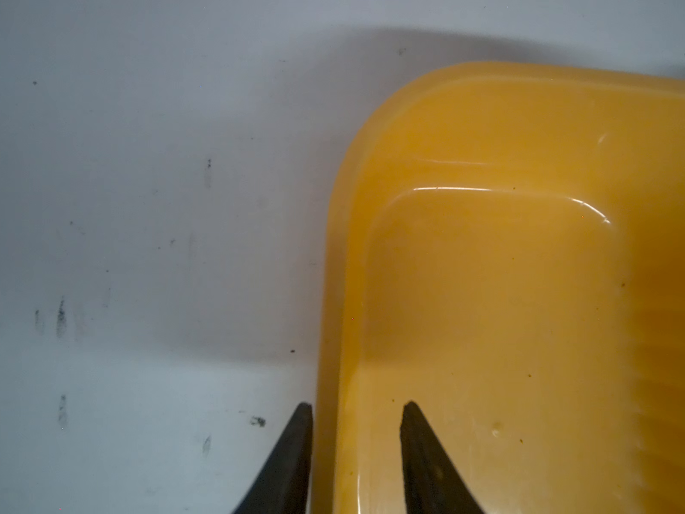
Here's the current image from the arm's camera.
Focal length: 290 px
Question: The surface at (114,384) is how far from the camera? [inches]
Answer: 5.2

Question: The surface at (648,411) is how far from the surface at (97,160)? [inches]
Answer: 11.1

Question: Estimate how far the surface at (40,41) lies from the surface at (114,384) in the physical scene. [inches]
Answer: 6.3

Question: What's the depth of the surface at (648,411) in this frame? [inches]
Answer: 5.1

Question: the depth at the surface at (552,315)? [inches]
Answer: 5.3

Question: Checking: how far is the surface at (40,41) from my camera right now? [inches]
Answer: 5.7

